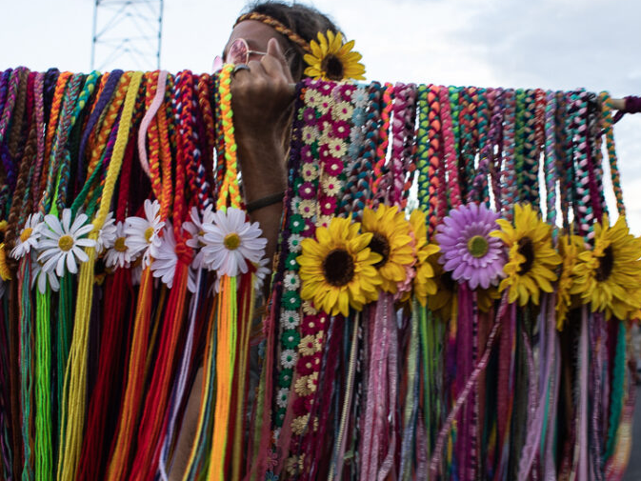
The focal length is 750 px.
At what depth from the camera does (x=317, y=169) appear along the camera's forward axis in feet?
4.77

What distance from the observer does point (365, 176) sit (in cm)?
145

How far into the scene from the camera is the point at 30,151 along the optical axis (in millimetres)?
1530

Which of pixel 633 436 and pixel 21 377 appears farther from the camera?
pixel 633 436

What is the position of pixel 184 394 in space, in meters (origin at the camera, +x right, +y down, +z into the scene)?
(-0.25, 0.29, 1.41)

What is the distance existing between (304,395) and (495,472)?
389 millimetres

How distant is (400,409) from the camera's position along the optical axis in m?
1.40

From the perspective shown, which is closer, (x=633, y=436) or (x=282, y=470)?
(x=282, y=470)

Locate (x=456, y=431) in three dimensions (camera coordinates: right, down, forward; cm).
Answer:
(26, 36, 139)

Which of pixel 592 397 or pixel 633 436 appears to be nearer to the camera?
pixel 592 397

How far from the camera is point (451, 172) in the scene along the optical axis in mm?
1448

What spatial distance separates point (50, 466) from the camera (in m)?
1.45

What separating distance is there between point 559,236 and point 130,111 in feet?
2.83

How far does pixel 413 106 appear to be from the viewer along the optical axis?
1.49 m

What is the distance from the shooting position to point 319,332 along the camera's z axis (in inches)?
55.1

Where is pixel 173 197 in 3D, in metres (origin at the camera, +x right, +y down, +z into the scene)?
(-0.28, -0.08, 1.45)

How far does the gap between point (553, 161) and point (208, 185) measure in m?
0.67

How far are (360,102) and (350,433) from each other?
25.2 inches

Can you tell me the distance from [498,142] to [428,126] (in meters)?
0.14

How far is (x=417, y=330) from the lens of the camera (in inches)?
55.4

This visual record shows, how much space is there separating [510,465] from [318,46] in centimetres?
100
